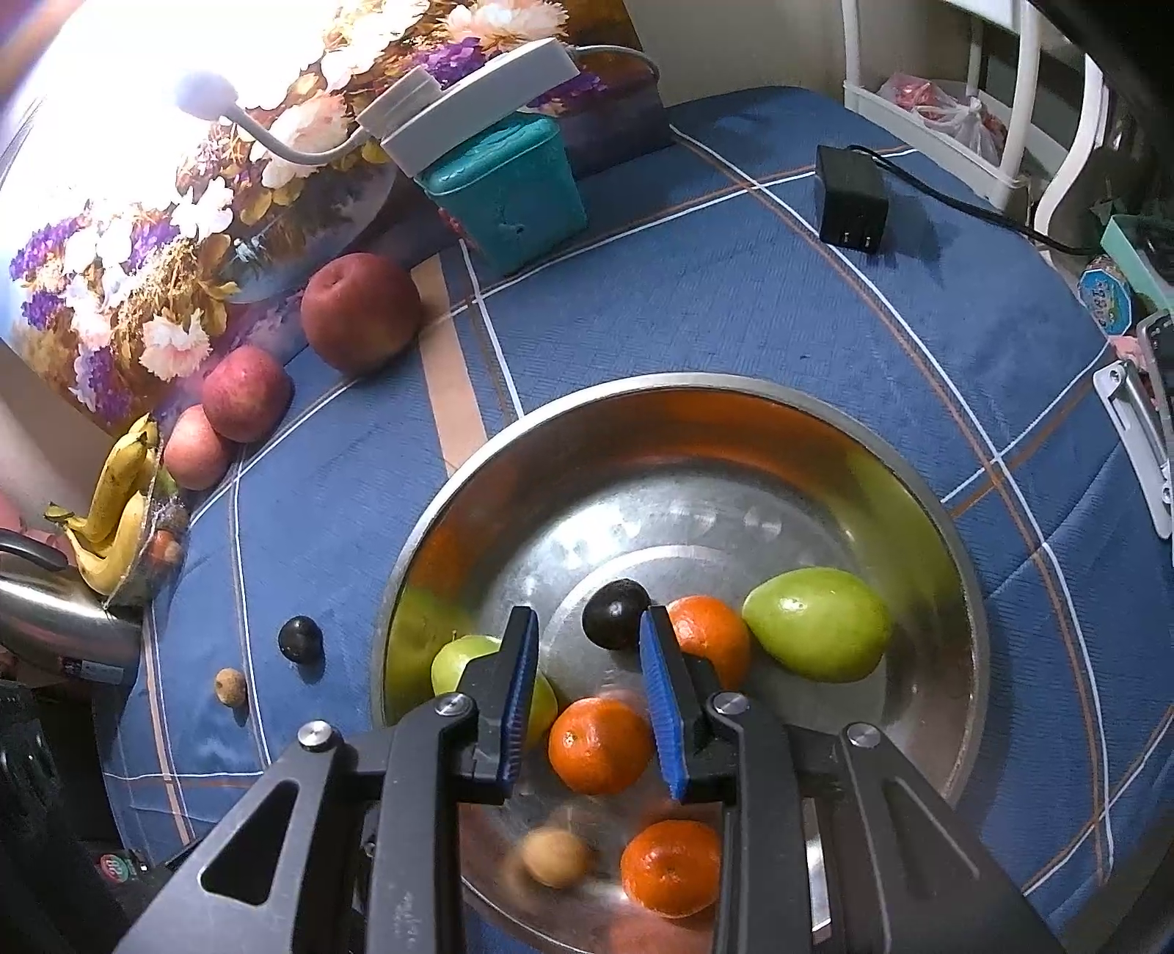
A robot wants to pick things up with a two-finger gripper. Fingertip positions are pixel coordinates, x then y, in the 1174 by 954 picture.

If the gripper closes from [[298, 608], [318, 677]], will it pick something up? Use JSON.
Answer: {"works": true}

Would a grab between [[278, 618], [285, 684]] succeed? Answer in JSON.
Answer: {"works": false, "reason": "misses"}

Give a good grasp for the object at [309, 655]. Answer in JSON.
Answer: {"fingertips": [[306, 681], [308, 600]]}

